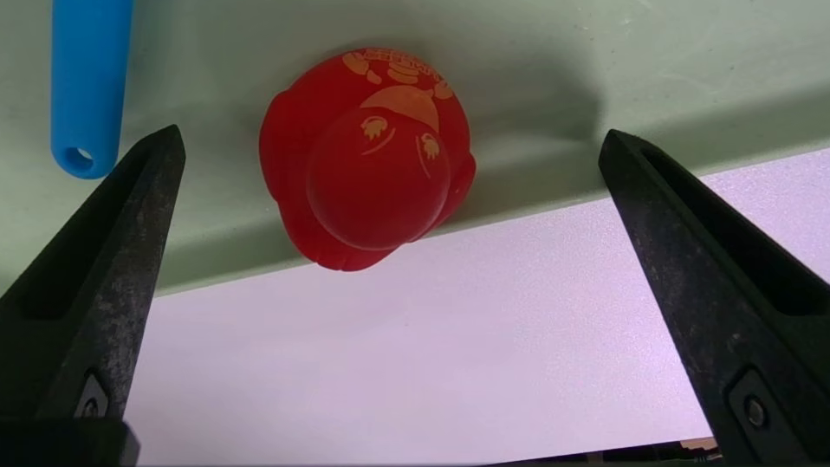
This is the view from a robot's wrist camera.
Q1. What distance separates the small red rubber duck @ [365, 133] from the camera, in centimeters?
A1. 9.9 cm

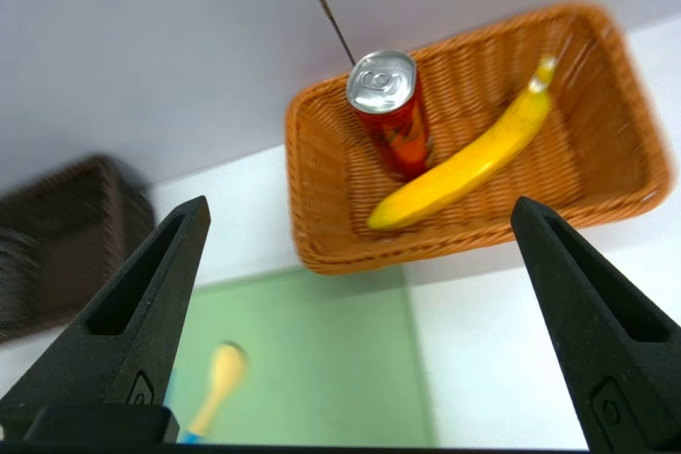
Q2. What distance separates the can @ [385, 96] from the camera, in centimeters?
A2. 31.2 cm

